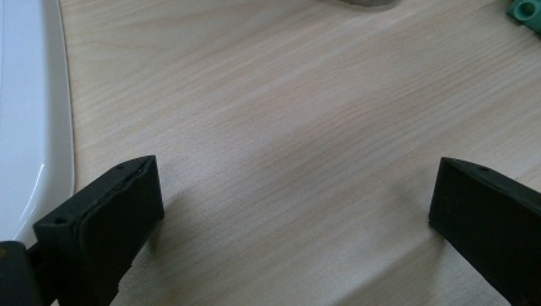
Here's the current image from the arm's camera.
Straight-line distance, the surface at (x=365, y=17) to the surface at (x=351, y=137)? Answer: Looks like 7.2 cm.
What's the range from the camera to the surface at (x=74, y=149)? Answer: Estimated at 11.0 cm.
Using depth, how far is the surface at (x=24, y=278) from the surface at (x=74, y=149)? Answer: Approximately 7.5 cm.
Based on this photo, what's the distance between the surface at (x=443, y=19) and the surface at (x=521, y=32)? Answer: The distance is about 3.7 cm.
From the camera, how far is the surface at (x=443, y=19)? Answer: Roughly 14.0 cm from the viewpoint.
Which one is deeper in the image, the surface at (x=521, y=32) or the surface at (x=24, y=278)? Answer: The surface at (x=521, y=32) is the more distant one.
